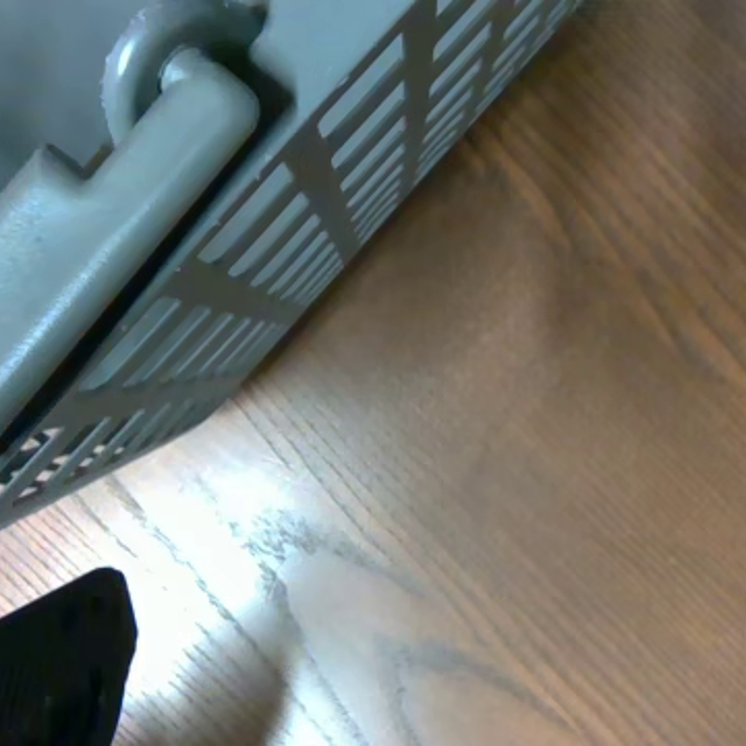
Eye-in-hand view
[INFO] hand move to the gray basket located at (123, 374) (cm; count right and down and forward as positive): (-7.3, -0.5, +6.6)
